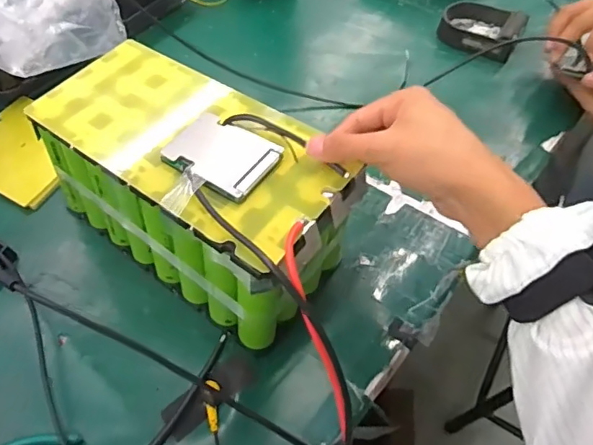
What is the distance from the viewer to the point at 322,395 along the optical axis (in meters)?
0.451

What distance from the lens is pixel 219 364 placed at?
45.9cm

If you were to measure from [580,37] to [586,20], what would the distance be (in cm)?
1.8

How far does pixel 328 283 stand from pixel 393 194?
0.446 ft

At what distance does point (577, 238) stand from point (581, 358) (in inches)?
2.46

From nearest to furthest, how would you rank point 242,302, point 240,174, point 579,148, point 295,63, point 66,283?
point 240,174 → point 242,302 → point 66,283 → point 295,63 → point 579,148

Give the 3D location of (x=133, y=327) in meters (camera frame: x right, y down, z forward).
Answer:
(-0.152, 0.098, 0.472)

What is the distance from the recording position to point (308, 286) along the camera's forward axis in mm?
478

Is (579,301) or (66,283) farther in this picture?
(66,283)

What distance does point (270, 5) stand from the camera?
79.0cm

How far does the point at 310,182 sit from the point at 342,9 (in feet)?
1.668

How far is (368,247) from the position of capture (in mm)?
546

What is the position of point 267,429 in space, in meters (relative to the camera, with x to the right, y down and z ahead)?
(-0.026, 0.164, 0.432)

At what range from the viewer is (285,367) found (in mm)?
464

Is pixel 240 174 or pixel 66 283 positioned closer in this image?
pixel 240 174

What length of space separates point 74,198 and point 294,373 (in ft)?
0.901

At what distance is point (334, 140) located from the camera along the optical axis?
0.389 meters

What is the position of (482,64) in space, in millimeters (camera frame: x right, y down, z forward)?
(238, -210, 734)

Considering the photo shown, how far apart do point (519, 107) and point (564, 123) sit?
0.050m

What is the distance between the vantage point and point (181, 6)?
76.8 cm

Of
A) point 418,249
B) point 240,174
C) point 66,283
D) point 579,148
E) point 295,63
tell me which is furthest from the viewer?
point 579,148

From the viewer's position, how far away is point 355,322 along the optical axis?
19.57 inches

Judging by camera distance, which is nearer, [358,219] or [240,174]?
[240,174]
